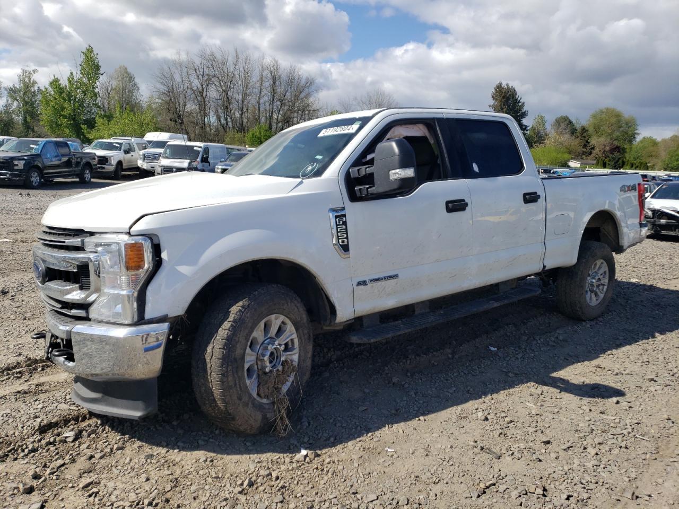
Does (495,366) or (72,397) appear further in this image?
(495,366)

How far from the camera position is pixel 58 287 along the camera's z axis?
11.4 ft

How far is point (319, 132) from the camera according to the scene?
15.1ft

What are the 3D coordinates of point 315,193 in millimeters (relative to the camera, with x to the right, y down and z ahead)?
(-163, -419, 3840)

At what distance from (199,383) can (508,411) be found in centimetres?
221

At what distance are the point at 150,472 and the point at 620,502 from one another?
262cm

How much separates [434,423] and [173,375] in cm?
202

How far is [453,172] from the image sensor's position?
4750 mm

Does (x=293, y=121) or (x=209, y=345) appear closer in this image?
(x=209, y=345)

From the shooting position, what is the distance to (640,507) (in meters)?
2.98

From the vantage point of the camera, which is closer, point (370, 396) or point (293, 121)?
point (370, 396)

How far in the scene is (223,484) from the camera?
310 centimetres

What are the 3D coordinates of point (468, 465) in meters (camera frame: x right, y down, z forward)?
(0.77, 1.27, 3.34)

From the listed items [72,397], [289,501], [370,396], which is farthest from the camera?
[370,396]

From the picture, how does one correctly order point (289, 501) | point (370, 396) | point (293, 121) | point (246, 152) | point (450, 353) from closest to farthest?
point (289, 501)
point (370, 396)
point (450, 353)
point (246, 152)
point (293, 121)

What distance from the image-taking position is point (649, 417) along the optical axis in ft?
13.1

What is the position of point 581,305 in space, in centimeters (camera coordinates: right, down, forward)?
(262, 55, 602)

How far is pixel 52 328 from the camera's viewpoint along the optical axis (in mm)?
3375

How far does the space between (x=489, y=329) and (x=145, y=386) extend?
12.3ft

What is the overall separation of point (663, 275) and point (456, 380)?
6120 mm

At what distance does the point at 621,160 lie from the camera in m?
71.8

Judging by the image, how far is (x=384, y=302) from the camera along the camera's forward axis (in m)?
4.23

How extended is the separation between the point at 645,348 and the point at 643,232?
1.83 m
